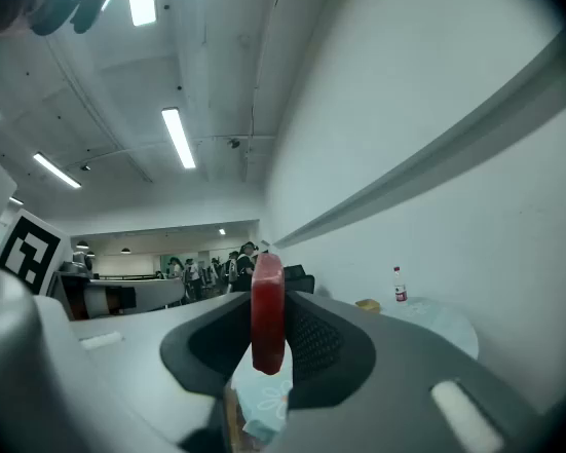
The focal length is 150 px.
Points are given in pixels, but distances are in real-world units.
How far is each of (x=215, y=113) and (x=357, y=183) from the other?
216.7 cm

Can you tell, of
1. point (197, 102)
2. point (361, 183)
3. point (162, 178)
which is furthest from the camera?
point (162, 178)

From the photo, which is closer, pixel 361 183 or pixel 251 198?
pixel 361 183

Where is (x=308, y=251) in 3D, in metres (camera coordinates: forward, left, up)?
(2.128, -0.355, -0.341)

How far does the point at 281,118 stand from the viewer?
2.03 m

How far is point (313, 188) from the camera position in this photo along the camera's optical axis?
151.6cm

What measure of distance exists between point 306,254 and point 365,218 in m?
1.19

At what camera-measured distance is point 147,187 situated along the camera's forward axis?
9.756ft

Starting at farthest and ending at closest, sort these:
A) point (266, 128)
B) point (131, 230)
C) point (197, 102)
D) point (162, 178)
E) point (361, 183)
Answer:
point (162, 178), point (131, 230), point (266, 128), point (197, 102), point (361, 183)

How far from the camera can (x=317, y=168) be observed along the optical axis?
1.39 meters

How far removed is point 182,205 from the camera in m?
3.16

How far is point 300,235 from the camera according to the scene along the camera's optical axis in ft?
7.64

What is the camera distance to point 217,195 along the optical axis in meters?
3.45

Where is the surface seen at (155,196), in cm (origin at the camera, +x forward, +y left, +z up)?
(300.6, 303.8, 69.3)

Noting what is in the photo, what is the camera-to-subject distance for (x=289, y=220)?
2.27 meters

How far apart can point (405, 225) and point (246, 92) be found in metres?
2.30

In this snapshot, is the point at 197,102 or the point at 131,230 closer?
the point at 197,102

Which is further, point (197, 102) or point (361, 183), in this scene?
point (197, 102)

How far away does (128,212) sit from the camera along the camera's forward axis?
8.963ft

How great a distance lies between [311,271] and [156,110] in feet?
10.78

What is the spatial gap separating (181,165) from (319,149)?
10.324 ft

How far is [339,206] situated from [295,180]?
818 millimetres

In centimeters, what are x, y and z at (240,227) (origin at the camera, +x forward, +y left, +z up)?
(569.0, 157.9, -4.4)
